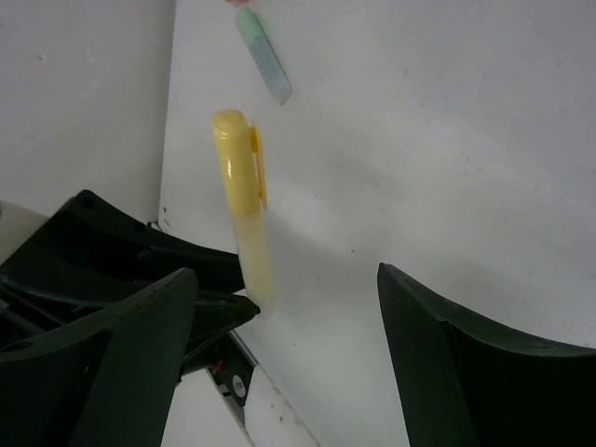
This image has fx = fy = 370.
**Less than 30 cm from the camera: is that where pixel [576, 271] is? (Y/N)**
Y

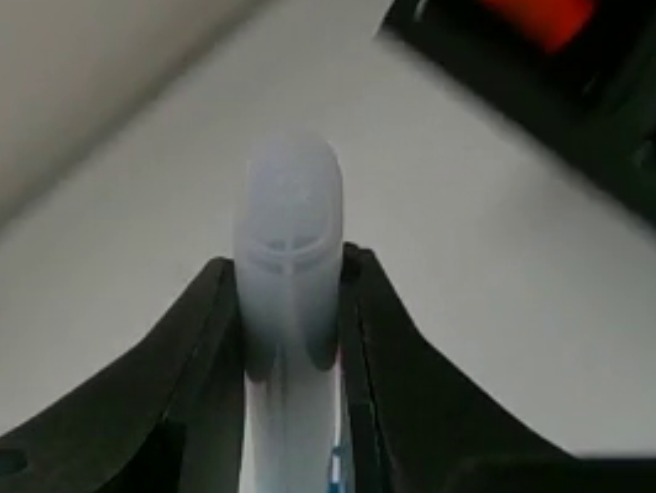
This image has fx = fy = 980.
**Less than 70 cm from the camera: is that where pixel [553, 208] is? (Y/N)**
Y

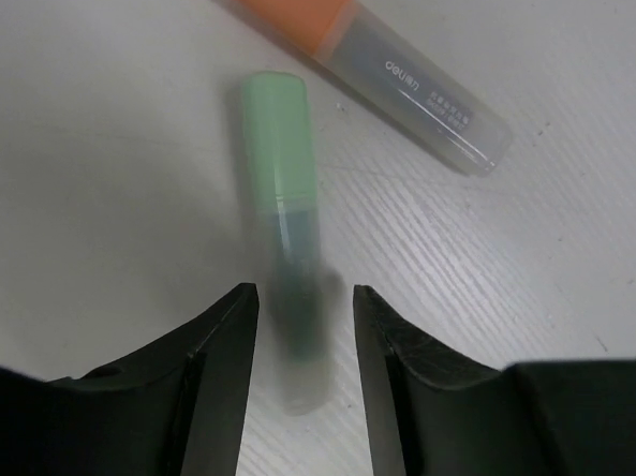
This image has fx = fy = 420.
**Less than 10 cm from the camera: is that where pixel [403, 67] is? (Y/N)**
N

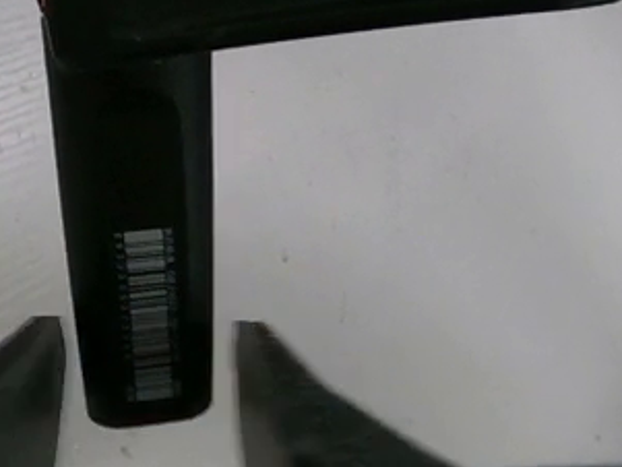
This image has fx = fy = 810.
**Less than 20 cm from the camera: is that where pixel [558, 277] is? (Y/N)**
N

